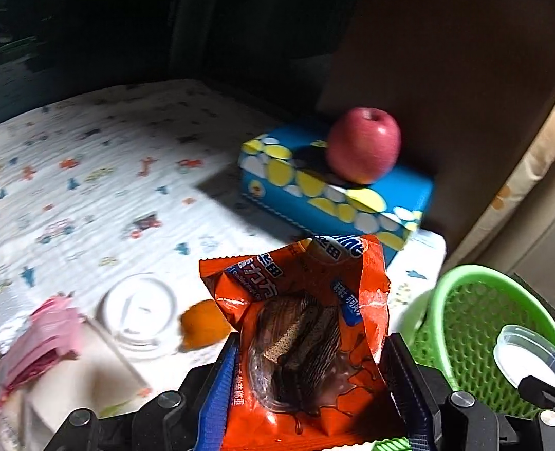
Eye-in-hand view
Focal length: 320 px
<question>From the camera, how far is the apple @ (364, 145), in meters?</question>
<answer>In this image, the depth of the apple @ (364, 145) is roughly 0.310 m.</answer>
<question>How far is it from the white printed cloth @ (118, 199) over to the orange snack wrapper @ (303, 322), in meters?</question>
<answer>The distance separating the white printed cloth @ (118, 199) and the orange snack wrapper @ (303, 322) is roughly 0.358 m.</answer>
<question>Which is closer to where the photo was taken from, the orange snack wrapper @ (303, 322) or the white printed cloth @ (118, 199)?</question>
<answer>Of the orange snack wrapper @ (303, 322) and the white printed cloth @ (118, 199), the lower depth value goes to the orange snack wrapper.</answer>
<question>Along the viewing direction, how far away is the blue tissue box @ (339, 188), in meters?</question>
<answer>The range from the camera to the blue tissue box @ (339, 188) is 0.337 m.</answer>
